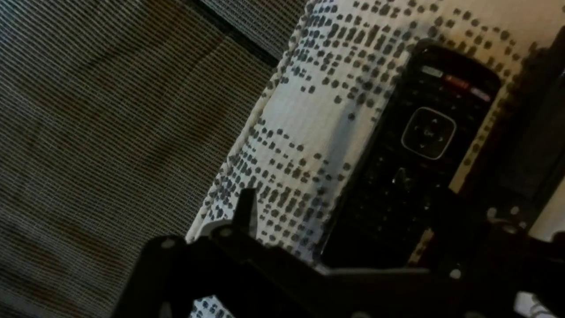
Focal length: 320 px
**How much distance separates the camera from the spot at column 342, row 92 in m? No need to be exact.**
0.21 m

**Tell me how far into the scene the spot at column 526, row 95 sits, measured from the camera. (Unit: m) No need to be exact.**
0.20 m

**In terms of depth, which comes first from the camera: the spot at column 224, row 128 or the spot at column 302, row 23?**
The spot at column 302, row 23

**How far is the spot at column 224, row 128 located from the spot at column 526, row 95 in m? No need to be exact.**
0.29 m

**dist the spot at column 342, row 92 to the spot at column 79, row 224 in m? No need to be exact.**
0.36 m

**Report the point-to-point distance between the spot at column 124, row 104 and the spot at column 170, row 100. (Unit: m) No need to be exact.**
0.05 m

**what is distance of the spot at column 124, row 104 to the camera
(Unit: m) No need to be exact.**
0.37 m

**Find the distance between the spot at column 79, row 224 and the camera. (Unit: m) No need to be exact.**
0.39 m

